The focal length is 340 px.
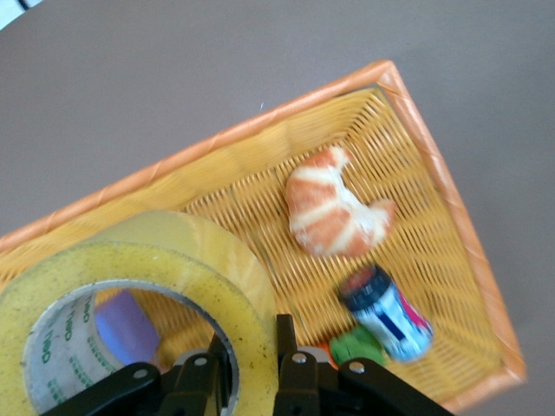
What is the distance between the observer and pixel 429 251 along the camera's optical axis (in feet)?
1.014

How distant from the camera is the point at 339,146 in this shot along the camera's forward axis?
1.014 ft

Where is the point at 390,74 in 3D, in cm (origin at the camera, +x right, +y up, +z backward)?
(8.3, 10.1, -24.9)

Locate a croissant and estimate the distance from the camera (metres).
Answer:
(334, 212), 0.277 metres

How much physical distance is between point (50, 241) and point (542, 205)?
450 millimetres

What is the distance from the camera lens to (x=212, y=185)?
0.301m

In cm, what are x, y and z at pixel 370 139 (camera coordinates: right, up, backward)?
(7.9, 6.1, -29.1)

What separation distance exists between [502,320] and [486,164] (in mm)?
143

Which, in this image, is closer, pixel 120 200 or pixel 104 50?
pixel 120 200

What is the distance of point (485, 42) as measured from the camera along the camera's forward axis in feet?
0.998

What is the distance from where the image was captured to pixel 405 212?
12.05 inches

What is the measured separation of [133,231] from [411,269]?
0.282 metres

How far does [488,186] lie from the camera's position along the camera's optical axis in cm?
32.2

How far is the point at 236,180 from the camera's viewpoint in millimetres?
315

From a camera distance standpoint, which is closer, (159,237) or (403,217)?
(159,237)

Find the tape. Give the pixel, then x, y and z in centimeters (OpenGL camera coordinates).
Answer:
(173,256), at (-3.6, -1.6, -11.4)

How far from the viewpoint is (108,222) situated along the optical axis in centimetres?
28.0

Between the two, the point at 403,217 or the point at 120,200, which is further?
the point at 403,217

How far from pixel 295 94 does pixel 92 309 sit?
9.45 inches
